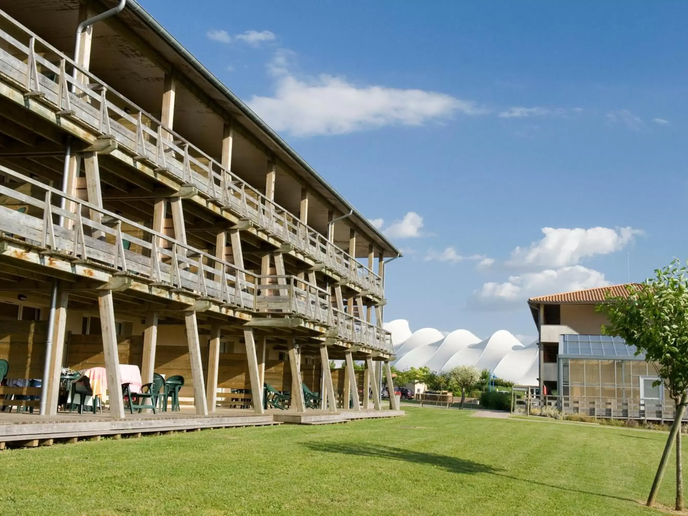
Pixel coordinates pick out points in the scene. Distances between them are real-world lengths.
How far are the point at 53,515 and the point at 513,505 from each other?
17.4ft

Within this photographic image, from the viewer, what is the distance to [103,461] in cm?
1005

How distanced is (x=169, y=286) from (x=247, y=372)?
29.0ft

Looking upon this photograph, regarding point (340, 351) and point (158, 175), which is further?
point (340, 351)

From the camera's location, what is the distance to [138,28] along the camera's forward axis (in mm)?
17305

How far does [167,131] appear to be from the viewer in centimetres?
1871

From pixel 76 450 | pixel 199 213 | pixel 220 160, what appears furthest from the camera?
pixel 220 160

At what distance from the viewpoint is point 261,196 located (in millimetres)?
23115

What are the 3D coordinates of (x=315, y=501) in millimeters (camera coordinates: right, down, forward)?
(-312, 2677, 8378)

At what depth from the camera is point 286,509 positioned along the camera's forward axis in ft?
25.9

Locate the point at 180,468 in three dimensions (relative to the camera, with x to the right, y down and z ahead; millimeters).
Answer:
(-2127, 2740, 9948)

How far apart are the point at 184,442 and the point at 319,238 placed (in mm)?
22217

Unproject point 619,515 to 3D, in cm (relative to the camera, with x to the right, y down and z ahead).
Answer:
(345, 322, 953)

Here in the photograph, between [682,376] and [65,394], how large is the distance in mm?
12240

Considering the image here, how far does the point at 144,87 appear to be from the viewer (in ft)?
67.6

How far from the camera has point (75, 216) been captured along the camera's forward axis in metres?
13.6

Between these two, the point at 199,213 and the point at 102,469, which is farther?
the point at 199,213

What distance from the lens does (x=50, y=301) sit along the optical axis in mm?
14406

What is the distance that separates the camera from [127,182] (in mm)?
19531

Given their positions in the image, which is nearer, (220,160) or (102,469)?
(102,469)

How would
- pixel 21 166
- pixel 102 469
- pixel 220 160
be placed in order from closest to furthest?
1. pixel 102 469
2. pixel 21 166
3. pixel 220 160

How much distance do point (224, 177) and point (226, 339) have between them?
10.4 meters

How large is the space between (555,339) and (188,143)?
3736 centimetres
